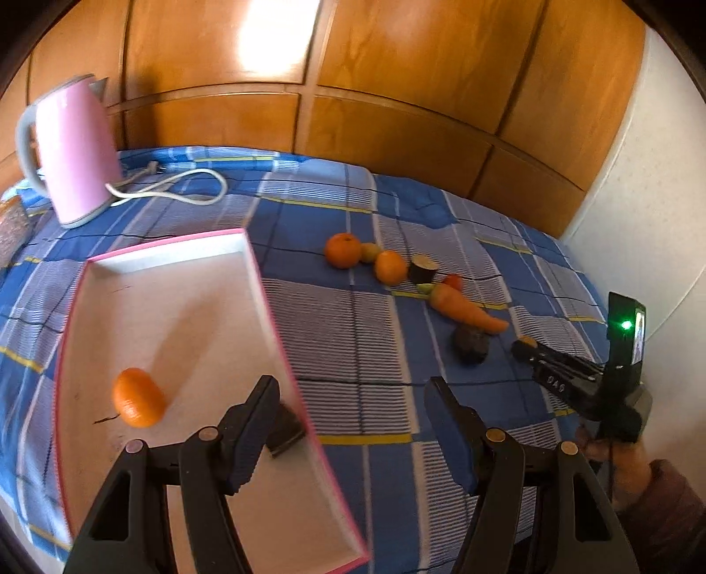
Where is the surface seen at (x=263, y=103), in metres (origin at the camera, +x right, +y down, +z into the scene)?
(-0.153, -0.357, 0.357)

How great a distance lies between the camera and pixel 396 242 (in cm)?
35.2

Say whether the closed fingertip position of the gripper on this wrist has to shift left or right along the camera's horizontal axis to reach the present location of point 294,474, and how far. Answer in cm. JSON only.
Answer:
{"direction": "left", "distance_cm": 3.6}

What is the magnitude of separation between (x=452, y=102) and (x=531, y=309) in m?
0.394

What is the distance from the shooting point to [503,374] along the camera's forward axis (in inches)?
9.57

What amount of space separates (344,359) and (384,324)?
0.059m

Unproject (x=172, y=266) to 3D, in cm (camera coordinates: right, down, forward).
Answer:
(-18.3, -4.2, 23.3)

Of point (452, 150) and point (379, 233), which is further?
point (452, 150)

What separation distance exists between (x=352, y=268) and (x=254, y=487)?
0.778 feet

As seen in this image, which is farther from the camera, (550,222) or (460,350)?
(550,222)

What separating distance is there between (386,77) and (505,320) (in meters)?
0.433

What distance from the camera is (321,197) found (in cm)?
38.0

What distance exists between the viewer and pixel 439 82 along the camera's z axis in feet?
1.121

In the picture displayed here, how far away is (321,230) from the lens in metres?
0.334

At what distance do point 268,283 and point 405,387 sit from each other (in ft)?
0.519

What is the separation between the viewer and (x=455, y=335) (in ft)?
0.807

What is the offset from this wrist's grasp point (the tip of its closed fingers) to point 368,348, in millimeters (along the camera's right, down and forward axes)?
(15, 0, 102)

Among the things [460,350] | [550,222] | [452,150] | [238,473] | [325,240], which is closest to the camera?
[238,473]

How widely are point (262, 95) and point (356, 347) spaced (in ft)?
1.468

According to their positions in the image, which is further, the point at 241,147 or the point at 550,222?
the point at 550,222

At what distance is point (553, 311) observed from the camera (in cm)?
34.9

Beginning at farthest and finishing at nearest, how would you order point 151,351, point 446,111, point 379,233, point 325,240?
point 446,111 → point 379,233 → point 325,240 → point 151,351

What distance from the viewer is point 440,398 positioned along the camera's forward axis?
0.096 meters

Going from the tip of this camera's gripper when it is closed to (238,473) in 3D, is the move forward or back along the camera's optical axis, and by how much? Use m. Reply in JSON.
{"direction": "back", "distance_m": 0.067}

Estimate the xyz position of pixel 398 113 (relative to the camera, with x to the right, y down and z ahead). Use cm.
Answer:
(8.7, -35.2, 39.6)

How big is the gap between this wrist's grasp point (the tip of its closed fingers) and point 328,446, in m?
0.073

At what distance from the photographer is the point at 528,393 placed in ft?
0.761
